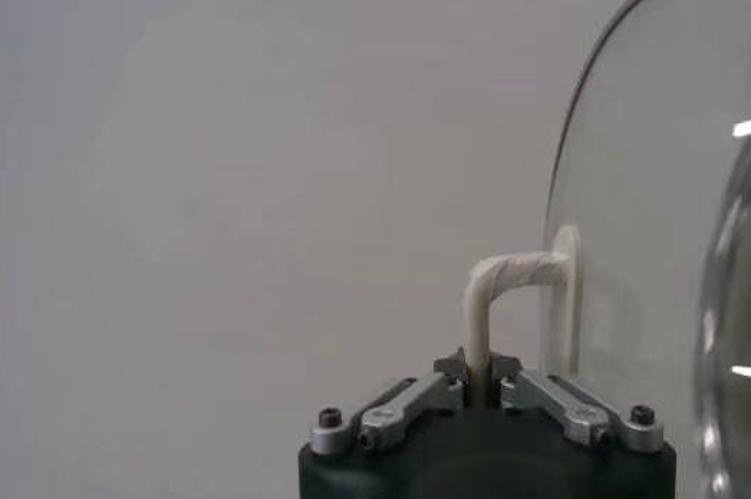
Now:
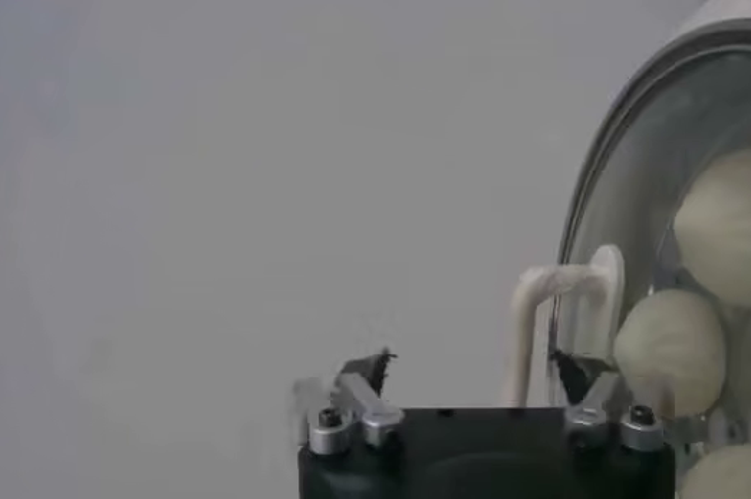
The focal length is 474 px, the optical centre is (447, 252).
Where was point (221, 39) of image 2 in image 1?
[394, 28]
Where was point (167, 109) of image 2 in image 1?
[341, 85]
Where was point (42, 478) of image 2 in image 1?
[195, 393]
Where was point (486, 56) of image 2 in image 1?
[638, 50]
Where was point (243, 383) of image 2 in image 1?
[371, 338]
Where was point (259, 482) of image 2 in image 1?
hidden
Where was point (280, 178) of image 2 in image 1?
[430, 152]
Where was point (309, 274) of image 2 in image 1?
[444, 243]
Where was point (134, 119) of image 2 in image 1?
[313, 93]
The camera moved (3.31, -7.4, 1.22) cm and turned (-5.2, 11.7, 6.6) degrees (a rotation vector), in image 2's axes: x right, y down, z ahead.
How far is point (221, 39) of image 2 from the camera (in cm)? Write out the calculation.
In image 1: (394, 28)
Lens distortion: small
Without the rotation = (394, 28) rotated by (5.2, -11.7, -6.6) degrees = (256, -27)
Shift in y = -27 - 39 = -66 px
Pixels from centre = -27 - 252 = -279 px
Depth = (focal length * move down - pixels from centre * move ahead) / shift = (474 * (-7.4) - (-279) * 1.22) / (-66) = (-3507.6 - (-340.38)) / (-66) = -3167.22 / (-66) = 48.0 cm
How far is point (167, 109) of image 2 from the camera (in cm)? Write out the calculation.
In image 1: (341, 85)
Lens distortion: small
Without the rotation = (341, 85) rotated by (5.2, -11.7, -6.6) degrees = (203, 41)
Shift in y = 41 - 109 = -68 px
Pixels from centre = 41 - 252 = -211 px
Depth = (focal length * move down - pixels from centre * move ahead) / shift = (474 * (-7.4) - (-211) * 1.22) / (-68) = (-3507.6 - (-257.42)) / (-68) = -3250.18 / (-68) = 47.8 cm
